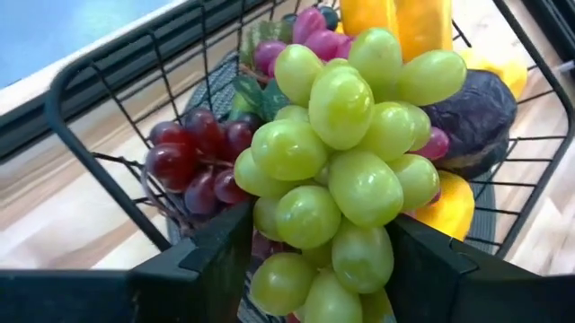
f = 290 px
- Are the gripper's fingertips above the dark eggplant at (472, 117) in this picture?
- no
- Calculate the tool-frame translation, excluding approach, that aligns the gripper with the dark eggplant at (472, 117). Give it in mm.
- 85 millimeters right, then 27 millimeters up
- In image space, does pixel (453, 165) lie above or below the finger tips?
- above
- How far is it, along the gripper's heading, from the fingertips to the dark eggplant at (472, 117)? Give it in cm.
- about 5.5 centimeters
